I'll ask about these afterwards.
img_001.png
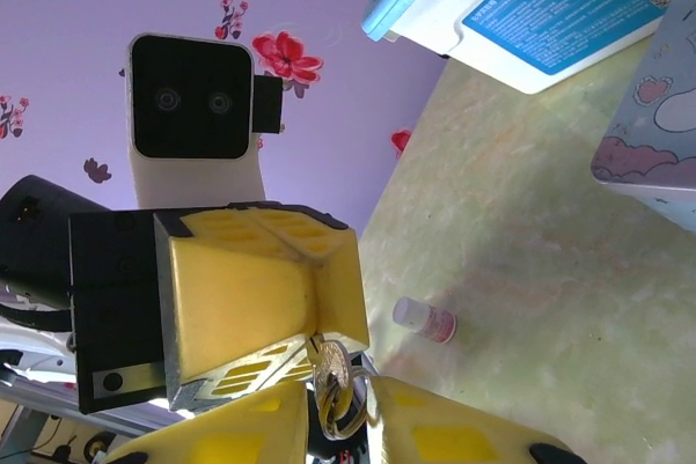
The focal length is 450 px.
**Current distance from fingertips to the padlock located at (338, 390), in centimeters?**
0.7 centimeters.

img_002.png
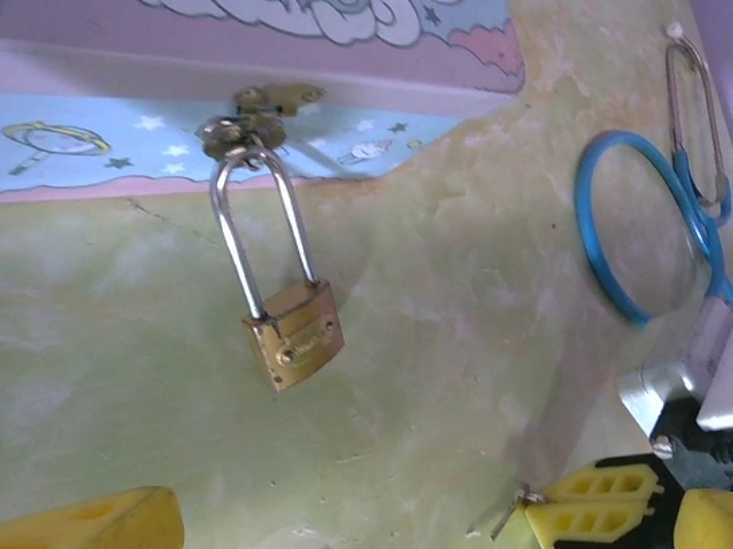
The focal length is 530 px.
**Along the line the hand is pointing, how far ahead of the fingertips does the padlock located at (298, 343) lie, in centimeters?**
6.9 centimeters.

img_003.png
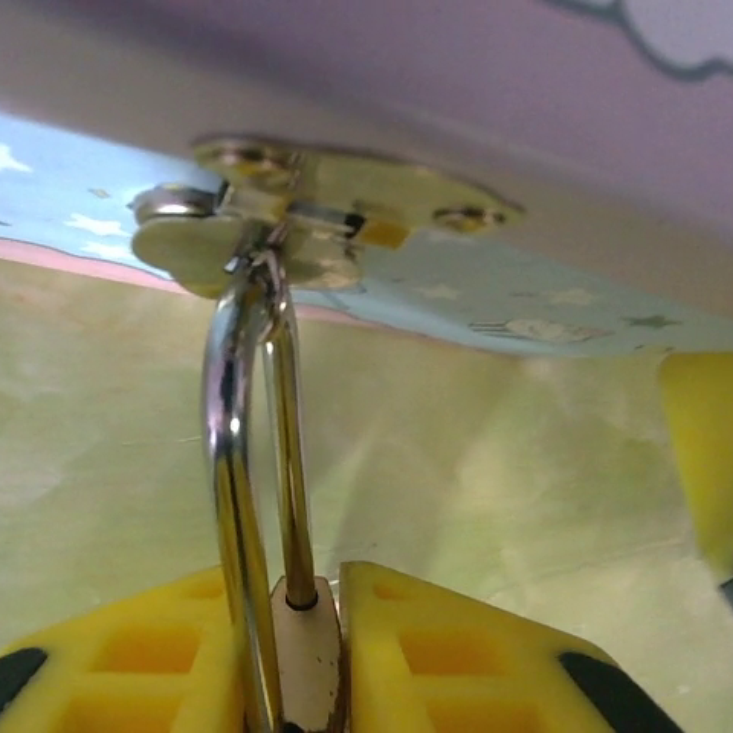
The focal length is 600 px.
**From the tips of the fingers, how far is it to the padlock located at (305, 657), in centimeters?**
2.0 centimeters.

